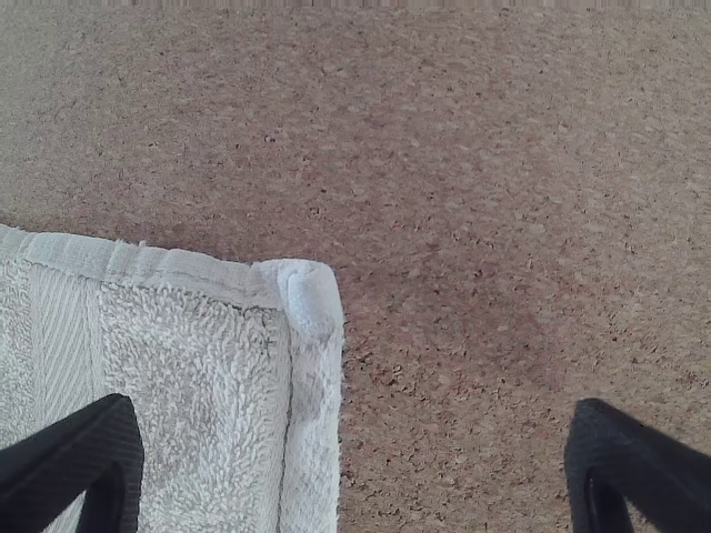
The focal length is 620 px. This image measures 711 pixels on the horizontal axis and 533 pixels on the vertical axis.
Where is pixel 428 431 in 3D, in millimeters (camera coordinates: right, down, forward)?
(13, 31, 121)

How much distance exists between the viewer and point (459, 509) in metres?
0.120

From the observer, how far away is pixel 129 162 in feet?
0.453

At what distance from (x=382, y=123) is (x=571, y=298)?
5.2 centimetres

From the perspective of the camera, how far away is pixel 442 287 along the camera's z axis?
0.121 metres

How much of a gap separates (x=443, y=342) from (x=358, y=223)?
3.0cm

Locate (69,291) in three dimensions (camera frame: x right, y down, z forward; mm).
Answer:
(-75, 3, 140)

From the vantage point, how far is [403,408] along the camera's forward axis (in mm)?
123

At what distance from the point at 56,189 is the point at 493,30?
117 mm

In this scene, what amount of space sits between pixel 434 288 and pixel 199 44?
0.265 feet

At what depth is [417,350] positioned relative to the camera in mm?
122

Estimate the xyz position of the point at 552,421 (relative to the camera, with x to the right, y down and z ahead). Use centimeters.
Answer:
(3.8, 2.8, 11.5)

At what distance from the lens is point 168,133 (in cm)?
13.5

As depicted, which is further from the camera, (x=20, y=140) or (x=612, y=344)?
(x=20, y=140)

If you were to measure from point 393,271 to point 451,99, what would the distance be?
0.038 m

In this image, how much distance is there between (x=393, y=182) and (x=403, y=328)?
0.097 feet

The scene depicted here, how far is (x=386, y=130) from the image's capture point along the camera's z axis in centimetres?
12.3

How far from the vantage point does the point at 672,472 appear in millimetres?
61

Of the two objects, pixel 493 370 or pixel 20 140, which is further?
pixel 20 140

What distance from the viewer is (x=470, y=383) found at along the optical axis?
0.392ft

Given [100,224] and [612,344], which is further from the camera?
[100,224]
